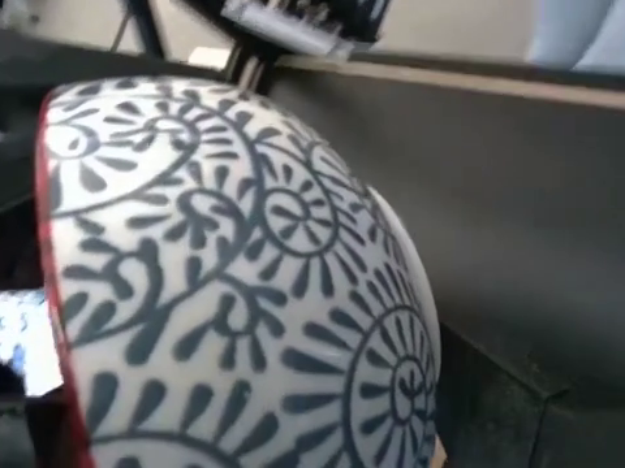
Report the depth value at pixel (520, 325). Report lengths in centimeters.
Depth: 35.8 centimeters.
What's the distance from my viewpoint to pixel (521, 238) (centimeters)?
Approximately 36.9 centimeters.
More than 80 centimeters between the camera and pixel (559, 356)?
no
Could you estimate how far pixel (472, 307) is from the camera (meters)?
About 0.380 meters.
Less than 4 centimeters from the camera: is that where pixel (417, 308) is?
no
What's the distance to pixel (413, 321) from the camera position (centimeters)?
Close to 7.9 centimeters.
